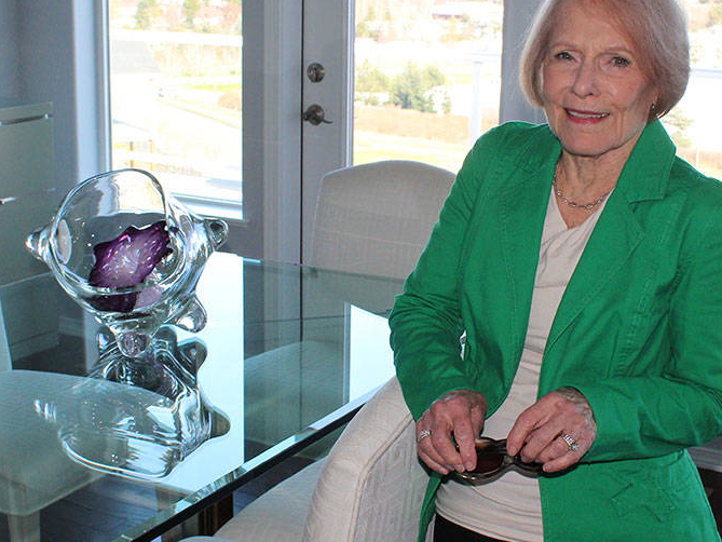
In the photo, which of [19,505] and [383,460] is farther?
[19,505]

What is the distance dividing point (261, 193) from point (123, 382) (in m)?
2.11

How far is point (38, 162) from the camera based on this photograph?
162 inches

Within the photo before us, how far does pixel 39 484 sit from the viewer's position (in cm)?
178

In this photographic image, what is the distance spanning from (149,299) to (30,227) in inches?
76.4

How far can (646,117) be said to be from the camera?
1.55 m

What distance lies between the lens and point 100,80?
4631 mm

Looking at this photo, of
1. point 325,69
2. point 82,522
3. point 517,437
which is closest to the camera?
point 517,437

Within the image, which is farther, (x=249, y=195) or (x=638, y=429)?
(x=249, y=195)

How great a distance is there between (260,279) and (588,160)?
58.7 inches

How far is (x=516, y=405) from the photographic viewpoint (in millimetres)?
1538

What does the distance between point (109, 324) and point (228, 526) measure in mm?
440

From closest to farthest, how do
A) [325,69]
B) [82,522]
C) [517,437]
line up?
[517,437] < [82,522] < [325,69]

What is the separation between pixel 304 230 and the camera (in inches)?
171

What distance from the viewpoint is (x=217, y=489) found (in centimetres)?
178

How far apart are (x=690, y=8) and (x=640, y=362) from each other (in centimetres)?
237

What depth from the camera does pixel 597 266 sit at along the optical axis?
1.47 metres

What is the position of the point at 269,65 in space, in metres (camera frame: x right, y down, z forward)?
(-0.30, -0.68, 4.15)

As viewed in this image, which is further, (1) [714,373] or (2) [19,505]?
(2) [19,505]

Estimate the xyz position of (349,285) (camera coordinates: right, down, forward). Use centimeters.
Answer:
(-3, 3, 289)

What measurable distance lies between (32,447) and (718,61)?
2444 millimetres

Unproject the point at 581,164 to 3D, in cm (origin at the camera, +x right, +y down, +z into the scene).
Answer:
(28, -14, 158)

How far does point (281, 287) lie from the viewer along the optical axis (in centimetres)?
288
